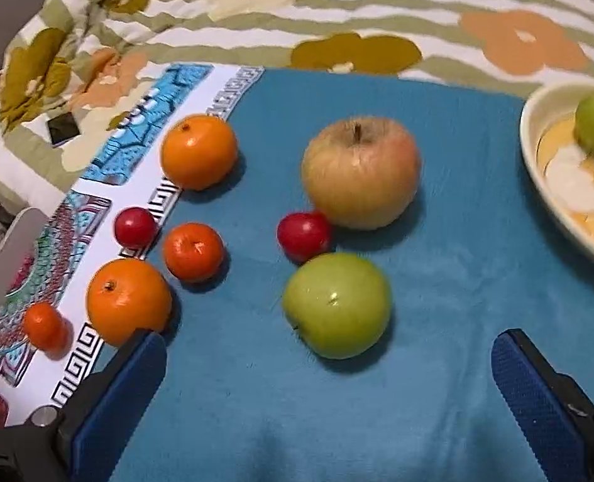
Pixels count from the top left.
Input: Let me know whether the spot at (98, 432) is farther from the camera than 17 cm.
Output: no
